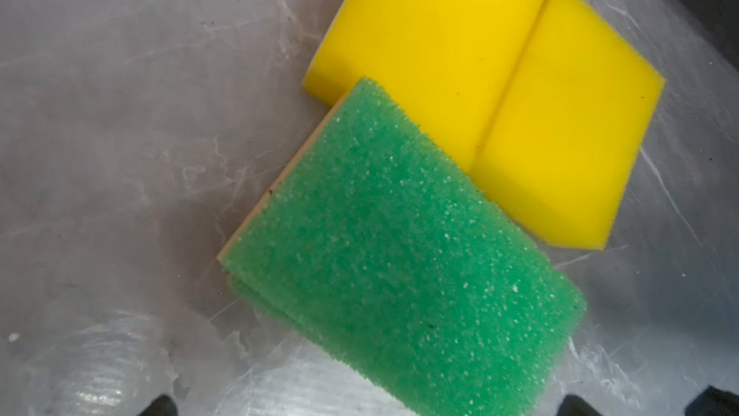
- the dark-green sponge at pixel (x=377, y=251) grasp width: 2.6 inches
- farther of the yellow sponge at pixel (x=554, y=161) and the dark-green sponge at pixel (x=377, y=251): The yellow sponge
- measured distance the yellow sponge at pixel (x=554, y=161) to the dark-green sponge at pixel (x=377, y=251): 3.5 inches
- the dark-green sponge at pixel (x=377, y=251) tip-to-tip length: 4.5 inches
